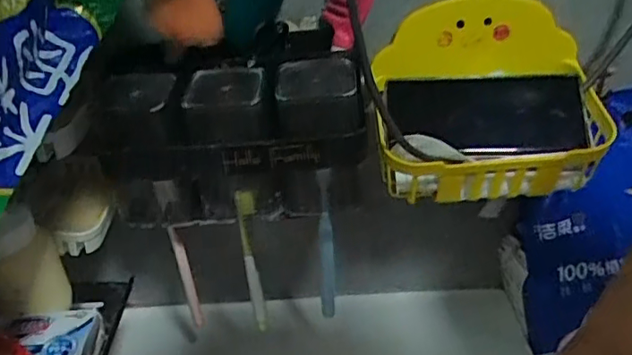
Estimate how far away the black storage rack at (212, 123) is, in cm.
47.9
